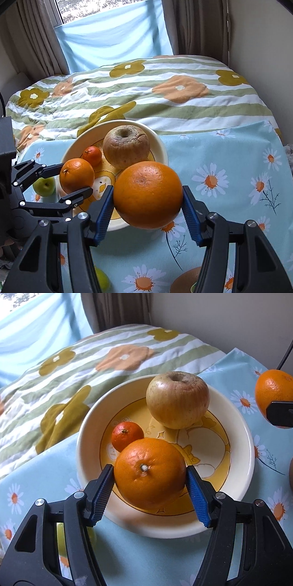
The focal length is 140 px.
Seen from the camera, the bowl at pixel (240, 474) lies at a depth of 0.126m.
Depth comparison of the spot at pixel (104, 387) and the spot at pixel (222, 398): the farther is the spot at pixel (104, 387).
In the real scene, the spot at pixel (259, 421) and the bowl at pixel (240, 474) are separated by 0.129m, point to point.
